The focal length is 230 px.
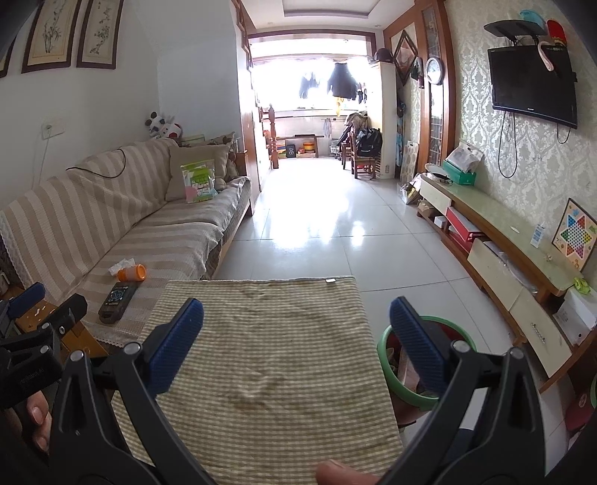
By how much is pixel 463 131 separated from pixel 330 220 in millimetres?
1496

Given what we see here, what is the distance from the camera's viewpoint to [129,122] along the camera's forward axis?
1.324 m

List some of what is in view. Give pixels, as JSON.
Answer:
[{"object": "bin", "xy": [418, 376]}]

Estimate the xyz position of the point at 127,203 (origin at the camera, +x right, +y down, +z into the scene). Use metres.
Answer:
(-0.958, -0.172, 1.033)

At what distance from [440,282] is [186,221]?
4.916ft

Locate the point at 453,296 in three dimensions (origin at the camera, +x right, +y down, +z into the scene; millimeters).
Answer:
(876, 351, 1039)

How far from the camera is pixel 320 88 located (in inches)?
141.46

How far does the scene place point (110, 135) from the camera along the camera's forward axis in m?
1.133

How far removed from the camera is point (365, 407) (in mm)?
293

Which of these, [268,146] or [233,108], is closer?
[233,108]

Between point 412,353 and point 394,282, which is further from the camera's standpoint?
point 394,282

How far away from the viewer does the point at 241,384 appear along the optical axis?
0.348 m

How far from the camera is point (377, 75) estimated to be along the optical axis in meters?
2.401

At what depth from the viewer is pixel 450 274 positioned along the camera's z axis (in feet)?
3.929

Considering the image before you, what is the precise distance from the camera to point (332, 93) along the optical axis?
3391 millimetres

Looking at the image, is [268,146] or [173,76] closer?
[173,76]

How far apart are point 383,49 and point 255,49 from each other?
2.184 m

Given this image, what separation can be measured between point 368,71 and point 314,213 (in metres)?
2.419
